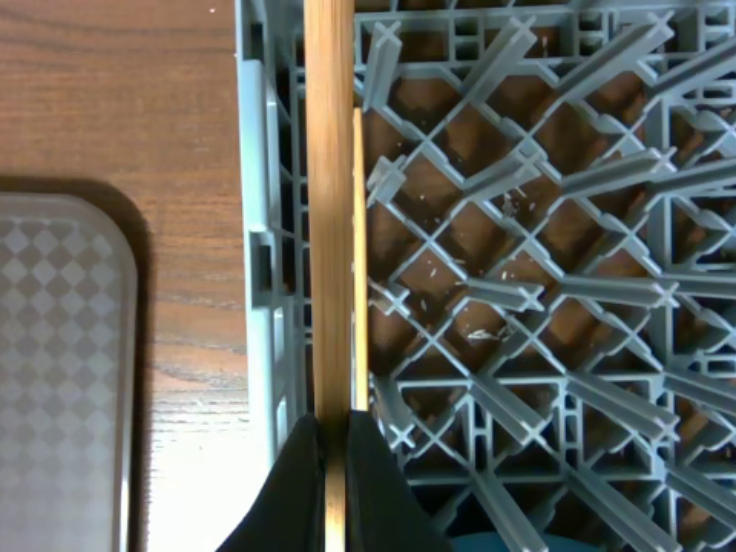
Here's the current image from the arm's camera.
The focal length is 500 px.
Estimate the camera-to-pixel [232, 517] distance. 0.289 m
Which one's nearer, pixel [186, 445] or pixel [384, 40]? pixel [384, 40]
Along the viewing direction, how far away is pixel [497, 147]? 0.285 m
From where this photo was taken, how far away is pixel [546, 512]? 0.283 m
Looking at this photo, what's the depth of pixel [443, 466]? 0.284 m
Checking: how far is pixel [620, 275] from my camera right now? 0.290 m
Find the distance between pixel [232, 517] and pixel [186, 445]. 0.051 m
